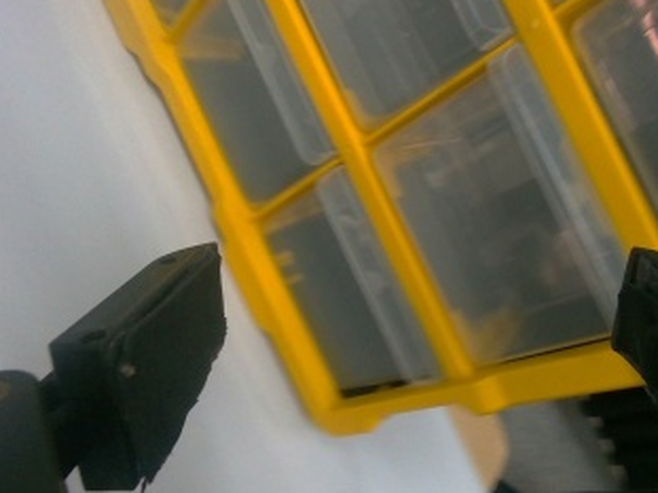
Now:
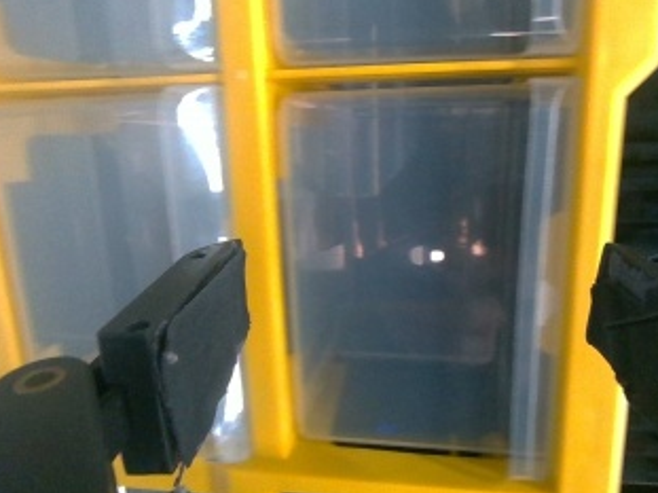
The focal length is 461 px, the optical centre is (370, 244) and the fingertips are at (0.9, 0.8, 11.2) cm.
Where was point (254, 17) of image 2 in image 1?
out of view
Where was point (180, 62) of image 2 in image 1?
[487, 41]
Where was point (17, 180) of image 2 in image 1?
[399, 196]
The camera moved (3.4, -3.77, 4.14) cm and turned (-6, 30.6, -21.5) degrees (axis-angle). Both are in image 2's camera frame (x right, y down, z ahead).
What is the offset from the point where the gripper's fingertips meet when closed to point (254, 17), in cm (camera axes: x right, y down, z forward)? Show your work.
Match in image 1: out of view, so can't triangulate
Depth by eye ≈ 12.3 cm
Right of the camera = (x - centre x) * depth / focal length = (254 - 370) * 12.3 / 461 = -3.1 cm
Down from the camera = (y - centre y) * depth / focal length = (17 - 244) * 12.3 / 461 = -6.1 cm
From the fingertips = (right, down, depth) - fingertips = (-3.1, -6.1, 12.3) - (0.9, 0.8, 11.2) = (-4.0, -6.9, 1.1) cm
Between the fingers? no
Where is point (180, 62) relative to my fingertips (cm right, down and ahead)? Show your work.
Match in image 1: (487, 41)
Lens distortion: small
Corrected for the turn = (487, 41) rotated by (6, -30.6, 21.5) degrees = (319, 1)
Disparity in x = 319 - 180 = 139 px
Pixels from centre = 319 - 370 = -51 px
Depth = (focal length * move right - pixels from centre * move ahead) / disparity = (461 * 3.4 - (-51) * 4.14) / 139 = (1567.4 - (-211.14)) / 139 = 1778.54 / 139 = 12.8 cm
Right of the camera = (x - centre x) * depth / focal length = (180 - 370) * 12.8 / 461 = -5.3 cm
Down from the camera = (y - centre y) * depth / focal length = (62 - 244) * 12.8 / 461 = -5.1 cm
From the fingertips = (right, down, depth) - fingertips = (-5.3, -5.1, 12.8) - (0.9, 0.8, 11.2) = (-6.2, -5.9, 1.6) cm
Between the fingers? no
